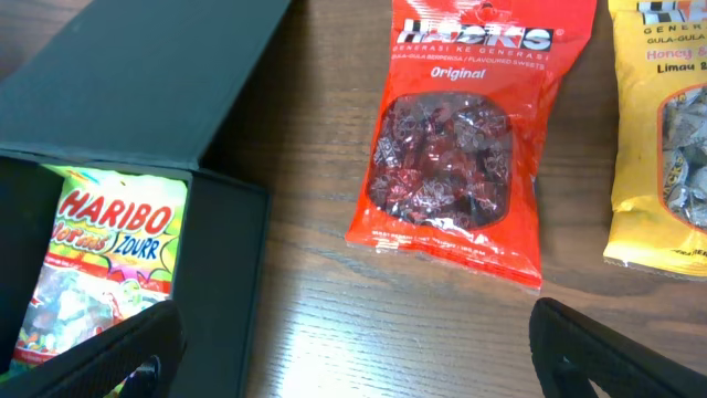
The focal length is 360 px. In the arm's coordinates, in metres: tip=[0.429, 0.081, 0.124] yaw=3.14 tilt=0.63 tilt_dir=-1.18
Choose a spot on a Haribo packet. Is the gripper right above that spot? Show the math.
Haribo packet: pixel (105, 260)
Where the gripper would land: (409, 285)
Error right in the picture: about -0.212 m
Error up in the picture: about 0.013 m
Picture right, in the arm's axes = (cos(yaw), sin(yaw)) = (cos(3.14), sin(3.14)) = (-1.000, 0.002)
Picture up, in the arm's axes = (-sin(yaw), cos(yaw)) = (-0.002, -1.000)
Move = error right * picture right + error up * picture up = -0.212 * (-1.000, 0.002) + 0.013 * (-0.002, -1.000) = (0.212, -0.013) m
Target = tip + move = (0.429, 0.081) + (0.212, -0.013) = (0.641, 0.068) m
Distance to move = sqrt(0.212^2 + (-0.013)^2) = 0.212 m
Lined up (within 0.02 m)? 0.212 >= 0.02, so no
